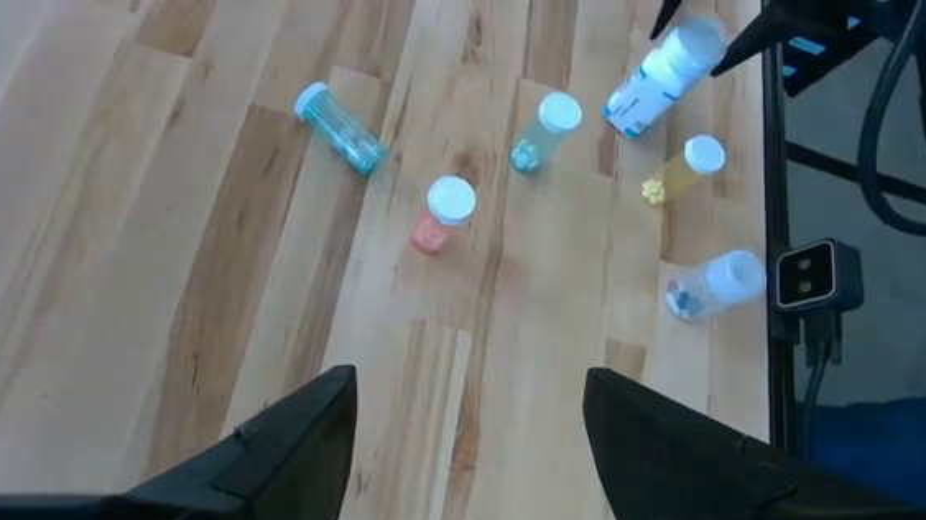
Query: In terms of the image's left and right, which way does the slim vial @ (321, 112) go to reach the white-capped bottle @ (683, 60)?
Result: right
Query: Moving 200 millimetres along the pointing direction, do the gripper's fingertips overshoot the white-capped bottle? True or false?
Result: False
